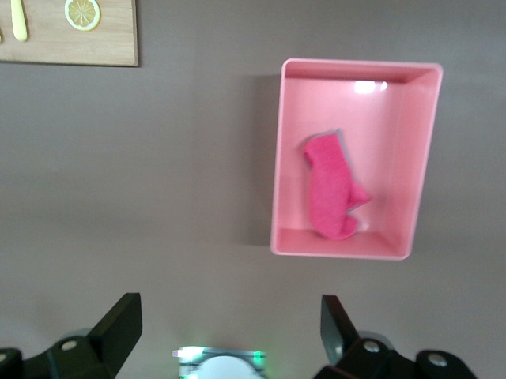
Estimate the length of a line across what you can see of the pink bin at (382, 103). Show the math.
Real size ≈ 25.5 cm
Edge pixels: (277, 154), (425, 163)
Size in the image = √((425 - 277)² + (163 - 154)²) = 148 px
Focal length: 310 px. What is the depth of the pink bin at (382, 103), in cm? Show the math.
Depth = focal length · real size / size in the image = 310 · 25.5 / 148 = 53.4 cm
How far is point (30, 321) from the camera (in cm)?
69.9
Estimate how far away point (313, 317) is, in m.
0.681
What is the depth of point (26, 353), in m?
0.722
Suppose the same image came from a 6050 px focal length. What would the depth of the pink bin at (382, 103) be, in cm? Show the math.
Depth = focal length · real size / size in the image = 6050 · 25.5 / 148 = 1042.4 cm
